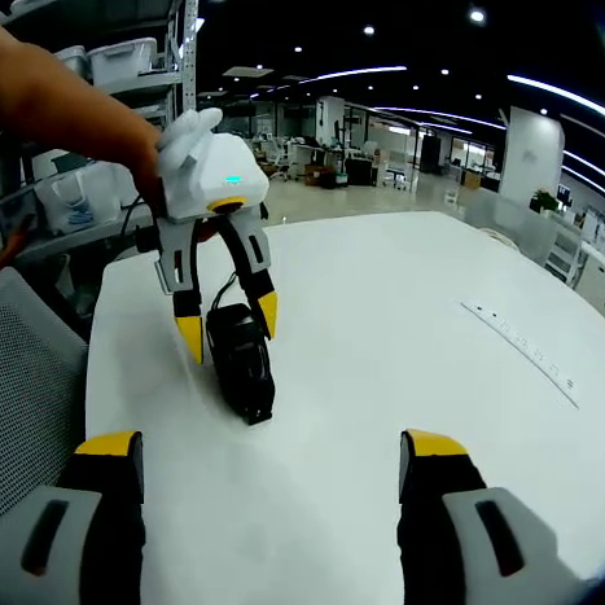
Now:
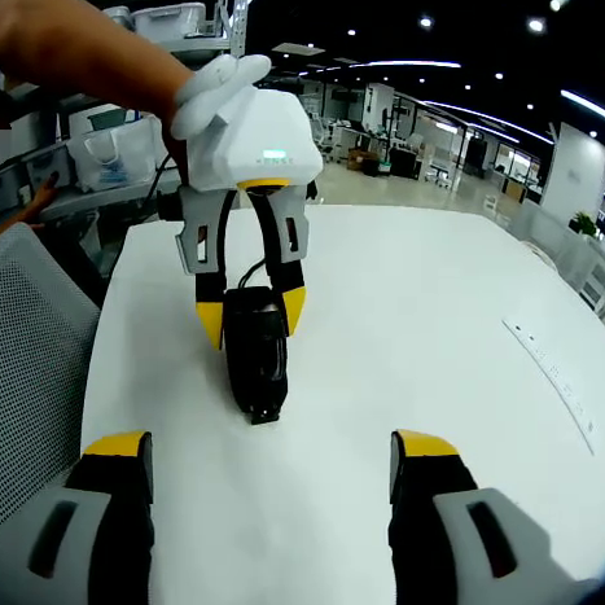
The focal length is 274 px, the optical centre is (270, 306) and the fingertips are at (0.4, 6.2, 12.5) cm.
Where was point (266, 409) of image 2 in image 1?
[259, 408]
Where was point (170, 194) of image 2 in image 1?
[147, 226]
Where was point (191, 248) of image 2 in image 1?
[169, 270]
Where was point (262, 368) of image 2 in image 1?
[250, 370]
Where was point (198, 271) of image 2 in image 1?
[177, 289]
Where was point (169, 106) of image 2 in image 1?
[144, 153]
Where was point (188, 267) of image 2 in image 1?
[168, 287]
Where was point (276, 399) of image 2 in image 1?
[266, 398]
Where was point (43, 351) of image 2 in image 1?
[39, 385]
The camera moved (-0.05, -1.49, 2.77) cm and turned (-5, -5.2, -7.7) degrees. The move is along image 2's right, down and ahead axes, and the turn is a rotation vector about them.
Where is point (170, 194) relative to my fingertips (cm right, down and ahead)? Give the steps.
In image 1: (147, 226)
Lens distortion: too large to triangulate
Depth by eye ≈ 17.3 cm
Right of the camera ≈ -7.1 cm
Down from the camera ≈ -7.9 cm
From the fingertips = (right, down, depth) − fingertips = (-7.1, -7.9, 17.3) − (0.4, 6.2, 12.5) = (-7.5, -14.1, 4.8) cm
Between the fingers? no
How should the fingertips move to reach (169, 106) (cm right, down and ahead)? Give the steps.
In image 1: (144, 153)
Lens distortion: too large to triangulate
Depth by eye ≈ 15.6 cm
Right of the camera ≈ -7.7 cm
Down from the camera ≈ -15.1 cm
From the fingertips = (right, down, depth) − fingertips = (-7.7, -15.1, 15.6) − (0.4, 6.2, 12.5) = (-8.1, -21.3, 3.1) cm
Between the fingers? no
